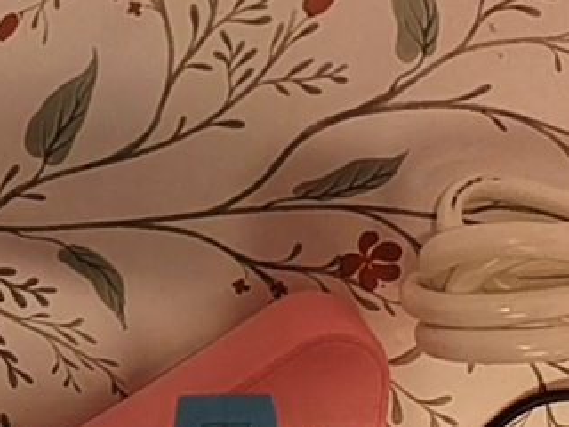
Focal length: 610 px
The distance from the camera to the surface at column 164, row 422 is 4.9 inches.
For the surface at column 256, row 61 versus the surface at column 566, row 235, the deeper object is the surface at column 256, row 61.
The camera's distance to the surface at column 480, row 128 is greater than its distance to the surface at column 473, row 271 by 0.8 inches.
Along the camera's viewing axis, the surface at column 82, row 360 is 6.3 inches out.
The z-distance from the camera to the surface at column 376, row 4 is 5.7 inches.
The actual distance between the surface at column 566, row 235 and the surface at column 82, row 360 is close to 5.0 inches.
